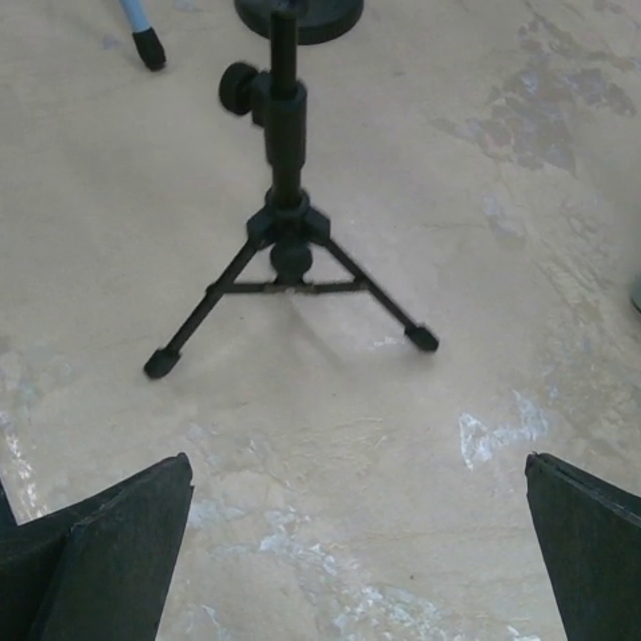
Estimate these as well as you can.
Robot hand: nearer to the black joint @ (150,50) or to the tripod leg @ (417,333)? The tripod leg
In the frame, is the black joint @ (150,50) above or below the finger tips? Above
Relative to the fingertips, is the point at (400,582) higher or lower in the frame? Lower
